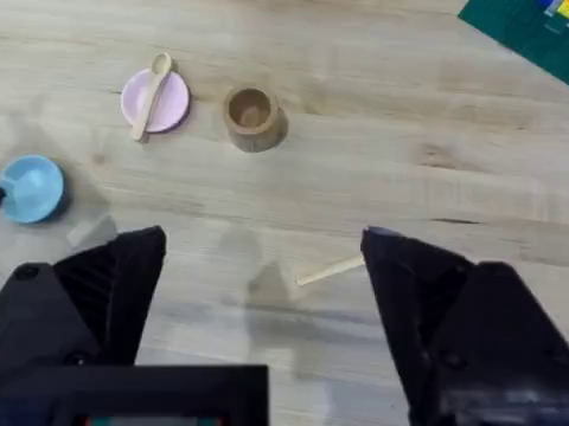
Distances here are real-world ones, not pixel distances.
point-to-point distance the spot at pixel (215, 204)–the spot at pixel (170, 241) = 65mm
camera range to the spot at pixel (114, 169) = 489mm
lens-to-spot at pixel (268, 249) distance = 473mm
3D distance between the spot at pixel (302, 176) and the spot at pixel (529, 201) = 244mm
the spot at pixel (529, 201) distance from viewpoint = 481mm
